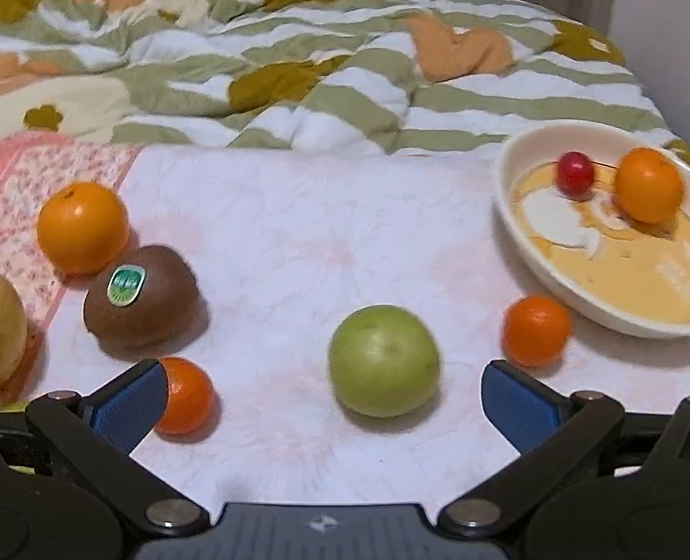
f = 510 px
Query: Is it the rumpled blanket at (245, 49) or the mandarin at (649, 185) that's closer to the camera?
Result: It's the mandarin.
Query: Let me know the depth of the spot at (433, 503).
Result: Approximately 21.3 centimetres.
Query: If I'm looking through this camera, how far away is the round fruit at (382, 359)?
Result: It's about 21.6 centimetres away.
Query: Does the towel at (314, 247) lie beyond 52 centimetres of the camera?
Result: no
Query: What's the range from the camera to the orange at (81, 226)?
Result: About 26.0 centimetres from the camera.
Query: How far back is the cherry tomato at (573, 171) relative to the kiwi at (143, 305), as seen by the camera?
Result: It's 9.8 centimetres deeper.
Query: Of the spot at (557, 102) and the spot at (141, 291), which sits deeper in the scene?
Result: I think the spot at (557, 102).
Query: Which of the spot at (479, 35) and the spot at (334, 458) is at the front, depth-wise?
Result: The spot at (334, 458) is nearer.
